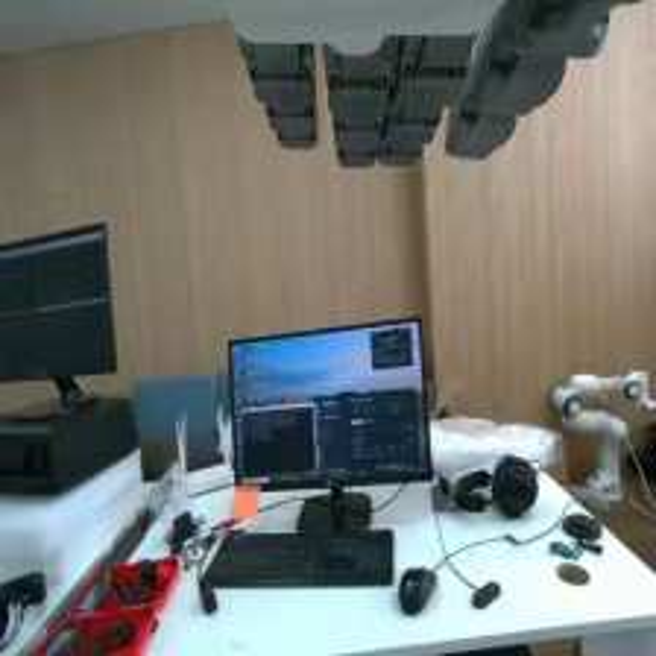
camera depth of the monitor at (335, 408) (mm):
1068
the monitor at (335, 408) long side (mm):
522
